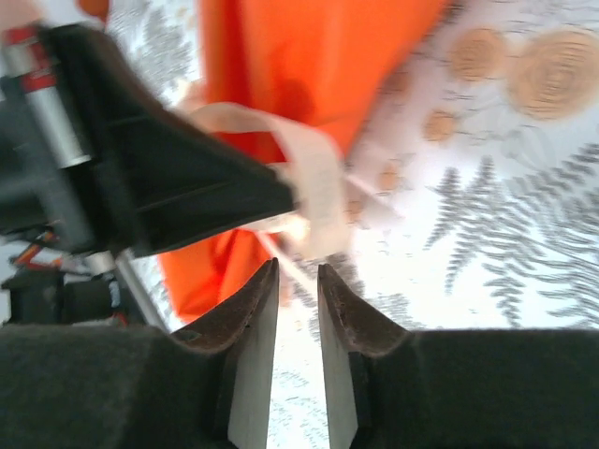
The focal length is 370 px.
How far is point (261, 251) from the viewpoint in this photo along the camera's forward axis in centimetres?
27.4

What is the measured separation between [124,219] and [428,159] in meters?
0.164

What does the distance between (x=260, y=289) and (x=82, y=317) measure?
1.633 ft

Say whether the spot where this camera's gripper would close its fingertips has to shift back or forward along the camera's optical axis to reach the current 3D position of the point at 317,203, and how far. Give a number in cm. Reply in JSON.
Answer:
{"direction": "forward", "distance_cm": 3.6}

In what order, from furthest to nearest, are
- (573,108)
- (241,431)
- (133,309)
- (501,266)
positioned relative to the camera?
(133,309) → (501,266) → (573,108) → (241,431)

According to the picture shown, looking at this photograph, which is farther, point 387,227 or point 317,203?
point 387,227

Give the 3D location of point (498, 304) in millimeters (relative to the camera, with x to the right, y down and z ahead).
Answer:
(101, 42, 188)

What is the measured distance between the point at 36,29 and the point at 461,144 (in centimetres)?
19.5

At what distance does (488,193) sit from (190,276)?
7.79 inches

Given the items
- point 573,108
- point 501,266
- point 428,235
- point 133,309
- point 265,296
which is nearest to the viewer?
point 265,296

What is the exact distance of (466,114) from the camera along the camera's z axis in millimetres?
197

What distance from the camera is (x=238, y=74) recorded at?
22.7cm

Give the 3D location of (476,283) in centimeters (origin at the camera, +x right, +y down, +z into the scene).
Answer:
(9.3, 3.2, 19.5)

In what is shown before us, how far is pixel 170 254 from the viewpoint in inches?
9.98

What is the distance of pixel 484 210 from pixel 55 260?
2.914 ft

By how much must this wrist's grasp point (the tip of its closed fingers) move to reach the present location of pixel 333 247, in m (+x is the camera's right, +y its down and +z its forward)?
(0.020, -0.006, 0.056)

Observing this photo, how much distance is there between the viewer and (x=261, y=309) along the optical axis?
98 millimetres

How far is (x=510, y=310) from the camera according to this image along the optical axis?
0.603 ft

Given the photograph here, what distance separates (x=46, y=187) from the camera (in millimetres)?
144

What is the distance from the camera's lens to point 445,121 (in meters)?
0.205

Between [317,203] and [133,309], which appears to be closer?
[317,203]

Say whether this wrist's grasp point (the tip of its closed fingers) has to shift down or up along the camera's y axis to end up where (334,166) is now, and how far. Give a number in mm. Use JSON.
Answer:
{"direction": "up", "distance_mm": 48}

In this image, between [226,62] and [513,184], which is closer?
[513,184]

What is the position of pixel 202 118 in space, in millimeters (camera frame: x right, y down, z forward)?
(-60, -64, 224)

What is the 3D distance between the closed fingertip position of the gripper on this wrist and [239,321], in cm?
6.5

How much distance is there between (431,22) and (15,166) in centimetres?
19.1

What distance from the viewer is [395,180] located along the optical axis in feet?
0.749
